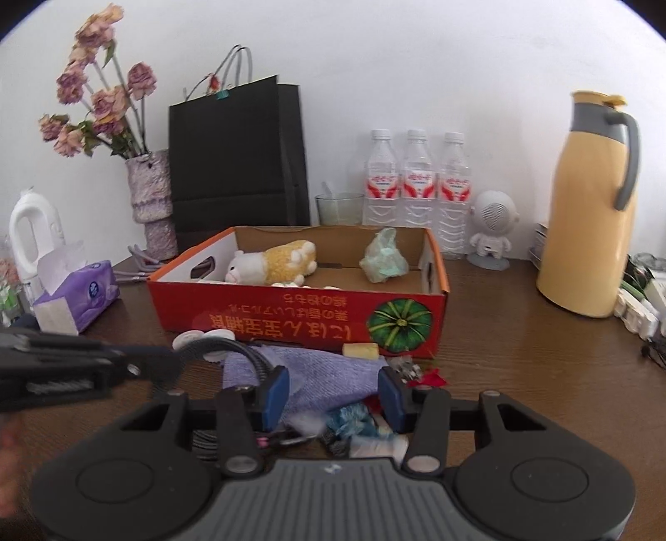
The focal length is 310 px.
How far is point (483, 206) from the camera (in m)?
0.449
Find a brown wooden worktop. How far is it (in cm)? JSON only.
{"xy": [520, 353], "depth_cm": 27.6}
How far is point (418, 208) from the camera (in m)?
0.486
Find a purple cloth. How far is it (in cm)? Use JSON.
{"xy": [312, 374], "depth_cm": 22.3}
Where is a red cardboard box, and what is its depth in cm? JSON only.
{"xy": [291, 312], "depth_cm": 28.6}
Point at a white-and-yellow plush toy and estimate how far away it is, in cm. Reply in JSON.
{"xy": [275, 264], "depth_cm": 39.6}
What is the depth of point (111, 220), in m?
0.697
